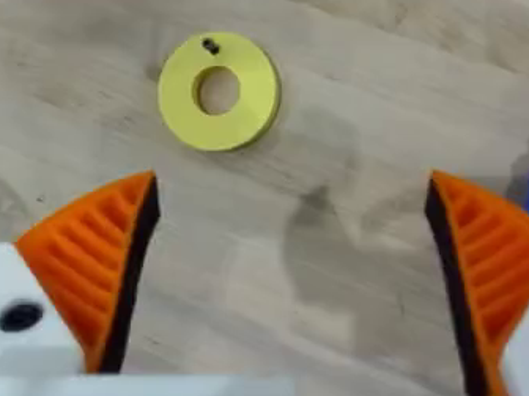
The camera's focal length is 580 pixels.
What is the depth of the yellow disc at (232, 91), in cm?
43.5
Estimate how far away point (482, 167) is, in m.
0.403
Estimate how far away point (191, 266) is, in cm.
43.4
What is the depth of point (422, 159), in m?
0.411
